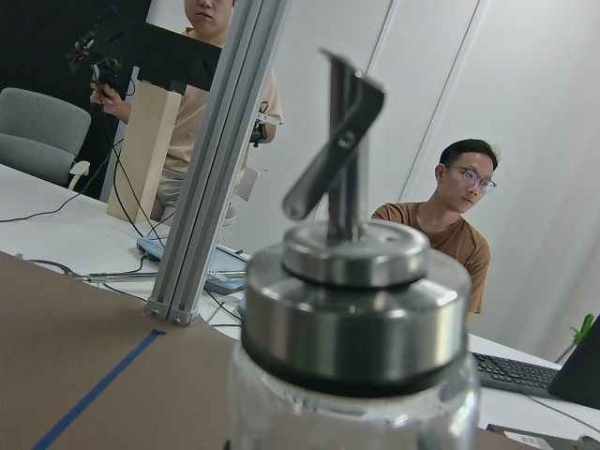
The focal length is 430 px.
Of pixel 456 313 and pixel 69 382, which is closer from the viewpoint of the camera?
pixel 456 313

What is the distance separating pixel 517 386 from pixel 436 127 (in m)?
1.65

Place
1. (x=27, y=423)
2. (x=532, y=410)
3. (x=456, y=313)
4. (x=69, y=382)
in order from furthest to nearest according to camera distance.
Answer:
(x=532, y=410), (x=69, y=382), (x=27, y=423), (x=456, y=313)

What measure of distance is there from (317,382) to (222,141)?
0.41 meters

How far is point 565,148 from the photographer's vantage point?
232.4 centimetres

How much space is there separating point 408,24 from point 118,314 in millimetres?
2229

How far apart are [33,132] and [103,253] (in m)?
1.68

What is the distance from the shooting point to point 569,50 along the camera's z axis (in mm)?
2241

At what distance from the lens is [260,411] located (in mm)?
214

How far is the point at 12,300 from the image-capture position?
0.55 meters

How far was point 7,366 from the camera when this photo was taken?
43.7 cm

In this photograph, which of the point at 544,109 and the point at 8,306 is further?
the point at 544,109

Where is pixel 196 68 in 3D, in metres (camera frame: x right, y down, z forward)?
(-0.283, -0.418, 1.171)

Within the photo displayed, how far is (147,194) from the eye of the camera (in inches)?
50.33

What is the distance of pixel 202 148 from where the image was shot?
22.05 inches

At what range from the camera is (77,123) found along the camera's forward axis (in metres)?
2.30

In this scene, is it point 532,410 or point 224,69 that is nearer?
point 224,69

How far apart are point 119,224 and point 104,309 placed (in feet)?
2.26

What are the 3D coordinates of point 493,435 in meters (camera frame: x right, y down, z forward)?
(0.267, 0.294, 0.600)

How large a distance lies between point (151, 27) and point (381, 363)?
1212 mm

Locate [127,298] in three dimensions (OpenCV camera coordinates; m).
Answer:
(-0.255, 0.110, 0.638)

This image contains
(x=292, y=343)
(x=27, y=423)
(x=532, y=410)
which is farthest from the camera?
(x=532, y=410)

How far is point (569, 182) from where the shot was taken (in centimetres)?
235.0
